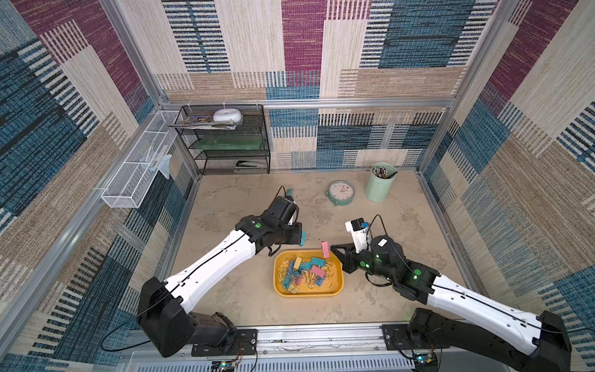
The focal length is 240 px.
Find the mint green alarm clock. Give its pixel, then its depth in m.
(339, 192), 1.100 m
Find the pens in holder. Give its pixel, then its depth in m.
(381, 172), 0.977 m
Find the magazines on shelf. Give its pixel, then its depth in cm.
(193, 122), 92.8 cm
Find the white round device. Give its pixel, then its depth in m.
(226, 114), 0.908 m
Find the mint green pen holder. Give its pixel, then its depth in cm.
(378, 189), 105.3 cm
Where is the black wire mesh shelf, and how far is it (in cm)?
(233, 138), 107.4 cm
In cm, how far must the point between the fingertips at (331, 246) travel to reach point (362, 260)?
12.4
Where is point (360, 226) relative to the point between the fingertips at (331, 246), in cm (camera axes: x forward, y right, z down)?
-9.2, 6.9, -7.7
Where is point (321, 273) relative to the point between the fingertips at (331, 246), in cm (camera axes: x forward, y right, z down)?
12.1, -1.9, 12.4
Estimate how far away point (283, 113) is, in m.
1.021
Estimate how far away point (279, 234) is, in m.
0.626
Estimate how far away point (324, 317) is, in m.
0.801
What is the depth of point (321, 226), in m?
1.027
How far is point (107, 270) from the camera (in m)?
0.693
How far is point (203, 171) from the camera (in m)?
1.128
